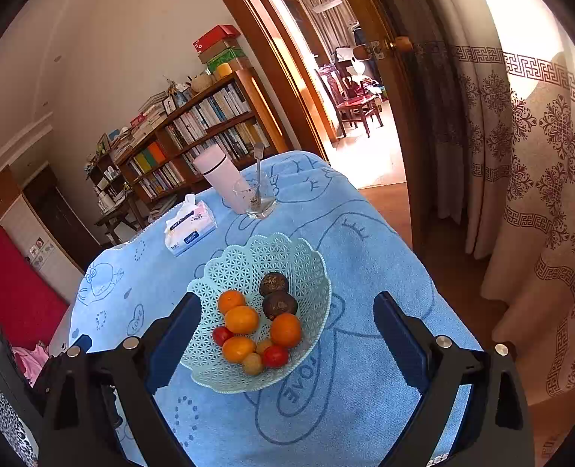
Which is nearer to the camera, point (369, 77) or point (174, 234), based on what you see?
point (174, 234)

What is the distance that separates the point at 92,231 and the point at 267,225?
17.232 ft

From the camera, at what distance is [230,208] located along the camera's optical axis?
557 mm

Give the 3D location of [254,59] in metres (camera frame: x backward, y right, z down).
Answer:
(-1.115, -0.198, -1.070)

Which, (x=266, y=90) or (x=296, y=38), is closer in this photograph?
(x=266, y=90)

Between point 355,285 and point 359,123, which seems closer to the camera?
point 355,285

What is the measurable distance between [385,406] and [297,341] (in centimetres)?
11.6

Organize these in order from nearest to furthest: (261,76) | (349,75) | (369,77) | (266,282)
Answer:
(266,282) → (261,76) → (349,75) → (369,77)

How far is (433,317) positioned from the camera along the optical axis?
0.176m

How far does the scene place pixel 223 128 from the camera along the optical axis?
1.317 meters

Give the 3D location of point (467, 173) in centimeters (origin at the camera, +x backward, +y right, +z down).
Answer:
(-77.1, 80.0, -26.3)

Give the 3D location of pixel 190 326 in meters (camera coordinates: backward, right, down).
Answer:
(-0.095, -0.045, 0.044)

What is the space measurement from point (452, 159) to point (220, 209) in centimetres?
96.4

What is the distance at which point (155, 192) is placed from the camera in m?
1.990

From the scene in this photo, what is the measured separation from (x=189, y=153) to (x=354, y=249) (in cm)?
164.9

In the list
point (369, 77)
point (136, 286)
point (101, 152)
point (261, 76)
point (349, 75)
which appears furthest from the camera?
point (369, 77)

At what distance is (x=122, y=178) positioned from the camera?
224.1cm

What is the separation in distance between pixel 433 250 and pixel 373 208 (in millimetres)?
878

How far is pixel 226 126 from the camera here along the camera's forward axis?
1.304 metres

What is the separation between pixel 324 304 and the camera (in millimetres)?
232

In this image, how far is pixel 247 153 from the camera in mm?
1449

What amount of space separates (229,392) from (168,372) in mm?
144

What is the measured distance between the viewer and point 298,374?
0.713 feet
